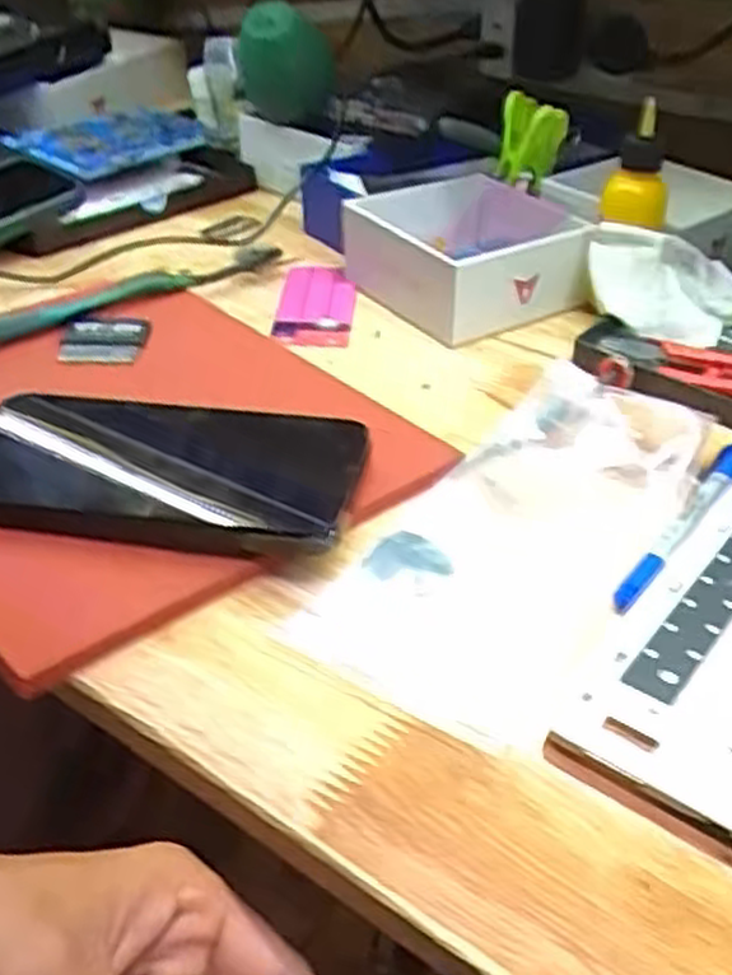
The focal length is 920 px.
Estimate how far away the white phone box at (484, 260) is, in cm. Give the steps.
Edges: (347, 278), (594, 226)
Physical size ≈ 14.5 cm
Size in the image = √((594 - 347)² + (278 - 226)²) = 252 px
Distance = focal length · physical size / size in the image = 920 · 14.5 / 252 = 52.9 cm
